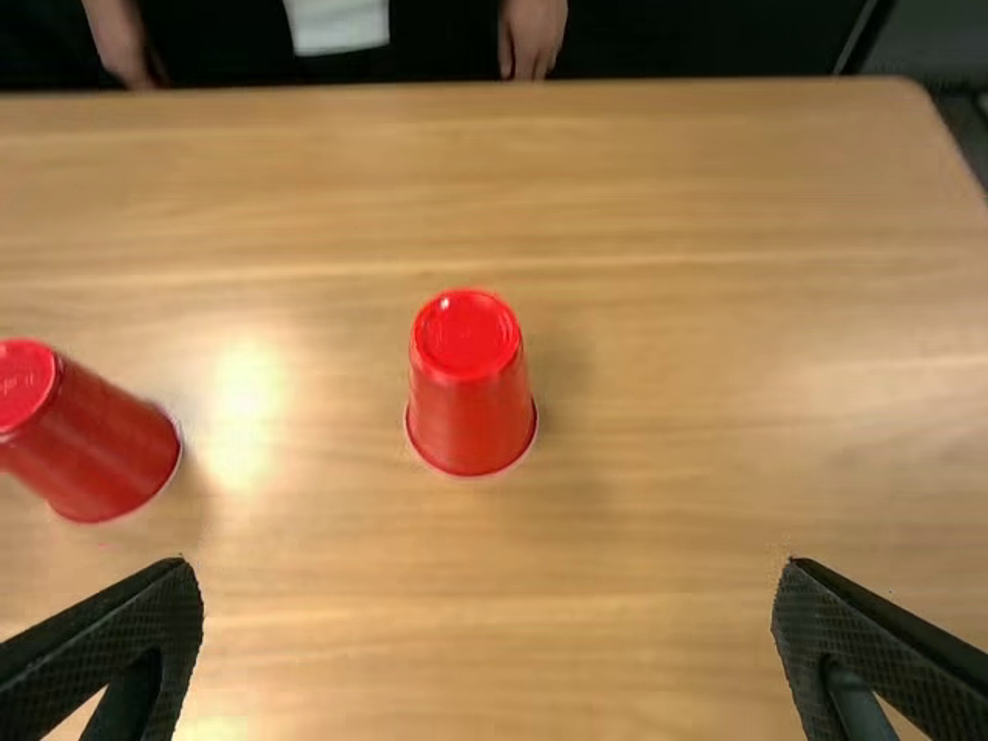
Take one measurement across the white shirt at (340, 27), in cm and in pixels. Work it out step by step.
True size: about 9.5 cm
Opposite edges: (292, 27), (386, 27)
Size in pixels = 386 - 292 = 94 px
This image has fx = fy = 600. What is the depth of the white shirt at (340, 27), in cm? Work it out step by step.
Distance = focal length * true size / size in pixels = 600 * 9.5 / 94 = 60.6 cm
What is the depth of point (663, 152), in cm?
56.2
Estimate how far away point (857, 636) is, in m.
0.073
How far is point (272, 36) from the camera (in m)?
0.611
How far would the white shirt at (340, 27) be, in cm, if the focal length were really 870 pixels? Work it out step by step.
Distance = focal length * true size / size in pixels = 870 * 9.5 / 94 = 87.9 cm
